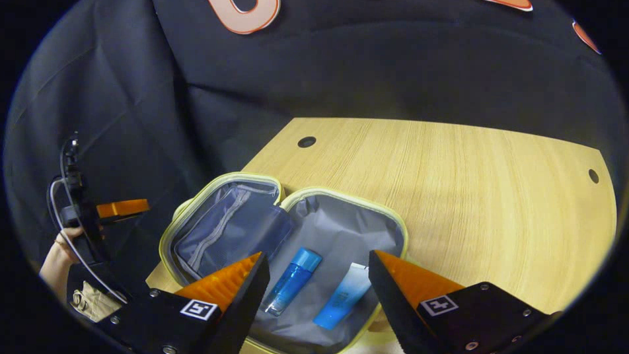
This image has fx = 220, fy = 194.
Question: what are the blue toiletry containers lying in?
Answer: an open case with yellow edges

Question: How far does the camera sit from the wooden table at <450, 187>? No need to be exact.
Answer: Approximately 36cm.

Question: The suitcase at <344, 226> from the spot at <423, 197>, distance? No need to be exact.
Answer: Approximately 16cm.

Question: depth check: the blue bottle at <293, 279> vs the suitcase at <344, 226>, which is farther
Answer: The suitcase.

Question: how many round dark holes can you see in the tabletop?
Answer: two holes

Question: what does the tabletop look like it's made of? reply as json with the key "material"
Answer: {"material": "wood"}

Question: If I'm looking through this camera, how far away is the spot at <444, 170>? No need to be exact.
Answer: Approximately 39cm.

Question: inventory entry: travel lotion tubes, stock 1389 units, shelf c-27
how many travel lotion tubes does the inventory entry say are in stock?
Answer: the entry lists 1389 units in stock.

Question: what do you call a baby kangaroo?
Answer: a joey

